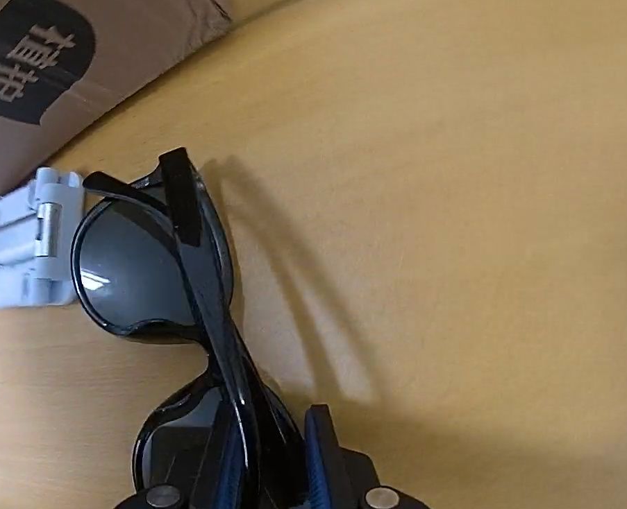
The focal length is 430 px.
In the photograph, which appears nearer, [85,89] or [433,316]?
[433,316]

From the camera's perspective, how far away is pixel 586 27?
3.85 inches

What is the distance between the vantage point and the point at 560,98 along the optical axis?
0.100 m

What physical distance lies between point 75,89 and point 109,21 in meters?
0.041

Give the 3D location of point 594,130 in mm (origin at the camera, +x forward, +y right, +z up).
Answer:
(96, 78, 36)

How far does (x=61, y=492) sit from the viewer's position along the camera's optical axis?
0.500ft

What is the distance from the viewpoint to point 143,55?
144mm

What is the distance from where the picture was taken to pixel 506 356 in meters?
0.099

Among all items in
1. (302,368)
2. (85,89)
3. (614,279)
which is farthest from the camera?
(85,89)

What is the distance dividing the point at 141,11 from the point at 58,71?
1.67 inches

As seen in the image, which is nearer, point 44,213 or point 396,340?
point 396,340

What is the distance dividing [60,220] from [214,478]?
13.4cm

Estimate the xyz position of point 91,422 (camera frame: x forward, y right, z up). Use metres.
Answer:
(0.148, -0.091, -0.068)

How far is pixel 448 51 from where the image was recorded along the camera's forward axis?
11.5cm

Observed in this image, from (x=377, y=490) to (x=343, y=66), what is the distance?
0.392 feet

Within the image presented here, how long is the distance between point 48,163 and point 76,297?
81 millimetres

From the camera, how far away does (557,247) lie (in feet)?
0.320

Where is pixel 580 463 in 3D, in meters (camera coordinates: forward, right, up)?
(0.086, 0.072, -0.052)

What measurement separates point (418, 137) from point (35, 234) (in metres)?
0.155

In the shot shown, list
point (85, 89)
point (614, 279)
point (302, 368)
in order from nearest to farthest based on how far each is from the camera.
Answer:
point (614, 279)
point (302, 368)
point (85, 89)

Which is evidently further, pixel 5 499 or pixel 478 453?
pixel 5 499

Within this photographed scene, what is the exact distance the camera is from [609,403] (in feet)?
0.282

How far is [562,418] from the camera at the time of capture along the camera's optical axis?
91 mm
